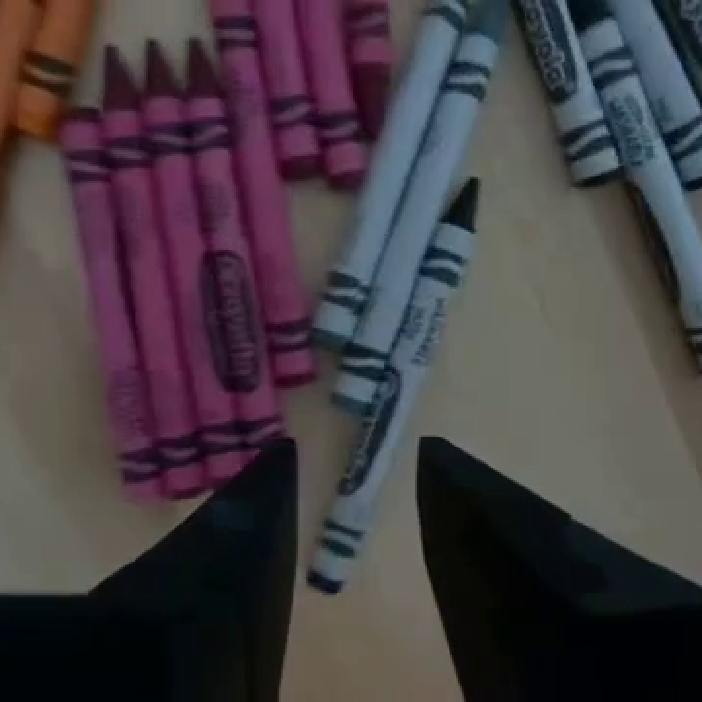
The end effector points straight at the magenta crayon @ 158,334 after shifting 1.5 inches left and 0.5 inches up.
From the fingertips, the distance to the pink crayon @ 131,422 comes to 1.9 inches.
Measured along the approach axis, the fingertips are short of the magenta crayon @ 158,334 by 1.1 inches.
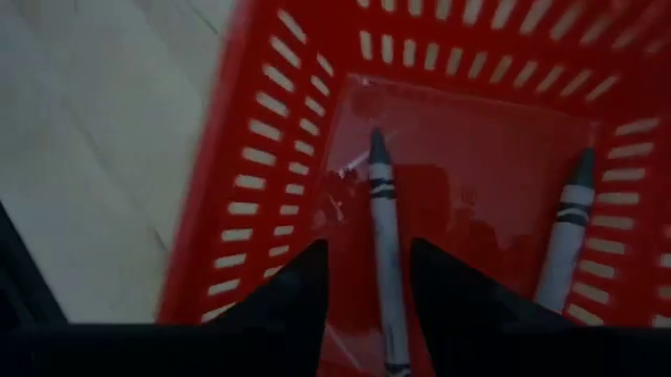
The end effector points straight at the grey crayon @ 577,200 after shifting 2.5 inches right and 0.6 inches up.
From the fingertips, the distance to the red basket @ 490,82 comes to 2.6 inches.
